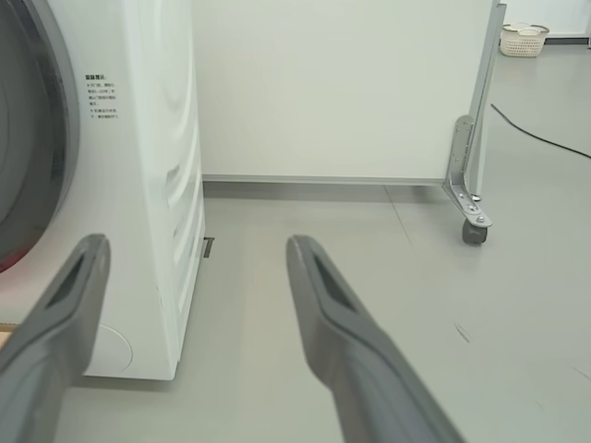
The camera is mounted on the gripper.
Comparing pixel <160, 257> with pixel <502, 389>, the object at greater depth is pixel <502, 389>.
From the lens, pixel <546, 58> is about 2.765 m away.
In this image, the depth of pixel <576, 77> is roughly 2.387 m.
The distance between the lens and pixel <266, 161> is 1.108 m.
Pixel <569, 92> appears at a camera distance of 2.166 m.
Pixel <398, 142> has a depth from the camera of 1.120 m.
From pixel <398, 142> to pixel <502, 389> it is 0.576 m.
